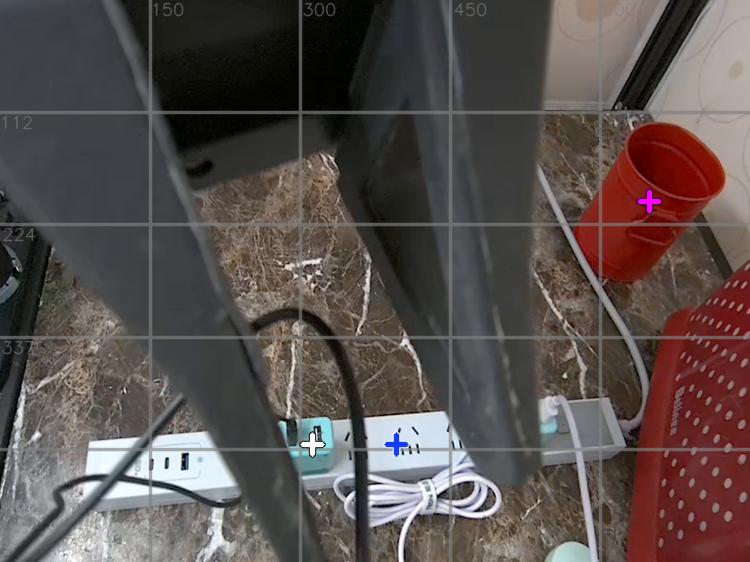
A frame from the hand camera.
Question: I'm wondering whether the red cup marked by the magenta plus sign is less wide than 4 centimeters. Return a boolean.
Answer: False

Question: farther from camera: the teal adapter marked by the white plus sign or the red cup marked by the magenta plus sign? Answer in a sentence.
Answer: It's the red cup.

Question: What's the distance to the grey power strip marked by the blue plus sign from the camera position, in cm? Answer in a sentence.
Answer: Its depth is about 42.3 centimeters.

